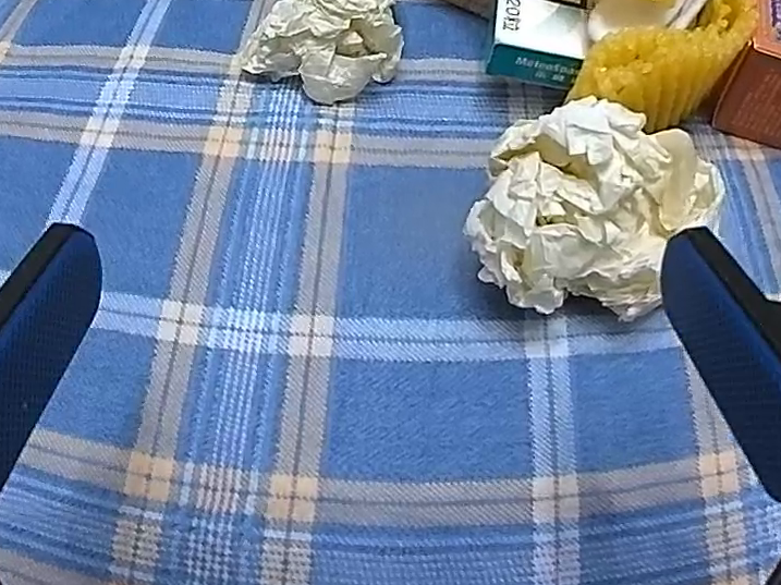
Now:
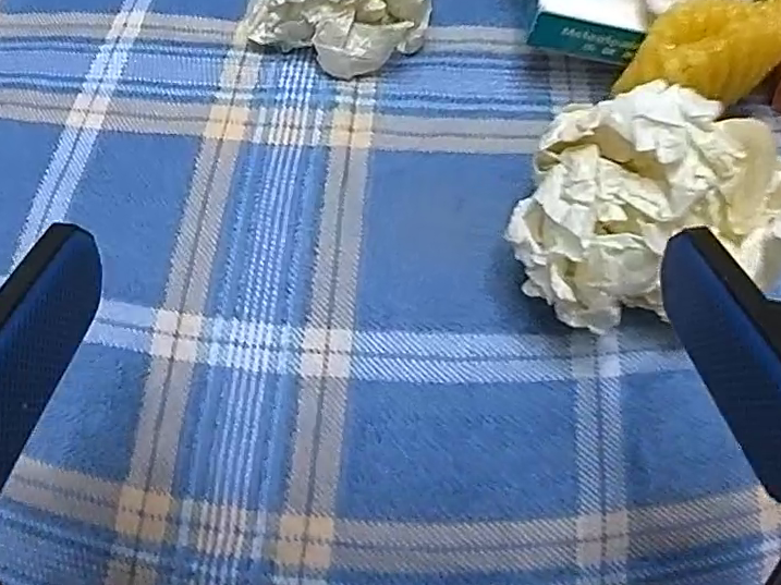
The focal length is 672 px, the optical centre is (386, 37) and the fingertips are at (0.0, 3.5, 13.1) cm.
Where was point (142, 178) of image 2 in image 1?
[148, 189]
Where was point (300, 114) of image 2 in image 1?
[287, 135]
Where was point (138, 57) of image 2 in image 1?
[144, 84]
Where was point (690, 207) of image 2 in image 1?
[619, 202]
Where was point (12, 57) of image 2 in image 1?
[27, 83]
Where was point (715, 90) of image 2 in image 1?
[649, 108]
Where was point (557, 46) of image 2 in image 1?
[513, 74]
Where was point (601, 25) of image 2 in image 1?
[551, 54]
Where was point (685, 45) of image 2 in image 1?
[616, 68]
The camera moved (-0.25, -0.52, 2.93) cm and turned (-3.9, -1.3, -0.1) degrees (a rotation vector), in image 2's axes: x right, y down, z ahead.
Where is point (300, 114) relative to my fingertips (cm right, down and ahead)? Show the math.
In image 1: (287, 135)
Lens distortion: small
Without the rotation = (287, 135) rotated by (3.9, 1.3, 0.1) degrees = (303, 88)
Disparity in y = 88 - 114 = -26 px
Pixels from centre = 88 - 37 = 51 px
Depth = (focal length * move down - pixels from centre * move ahead) / disparity = (672 * (-0.52) - 51 * 2.93) / (-26) = (-349.44 - 149.43) / (-26) = -498.87 / (-26) = 19.2 cm
Right of the camera = (x - centre x) * depth / focal length = (300 - 386) * 19.2 / 672 = -2.5 cm
Down from the camera = (y - centre y) * depth / focal length = (114 - 37) * 19.2 / 672 = 2.2 cm
Offset = (right, down, depth) - fingertips = (-2.5, 2.2, 19.2) - (0.0, 3.5, 13.1) = (-2.5, -1.3, 6.1) cm
If I closed now, would that point be between the fingertips? no
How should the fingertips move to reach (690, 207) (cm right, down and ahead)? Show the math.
In image 1: (619, 202)
Lens distortion: too large to triangulate
Estimated depth ~ 12.6 cm
Right of the camera ~ 6.3 cm
Down from the camera ~ 3.5 cm
Offset = (right, down, depth) - fingertips = (6.3, 3.5, 12.6) - (0.0, 3.5, 13.1) = (6.3, 0.0, -0.5) cm
If I closed now, would that point be between the fingertips? no
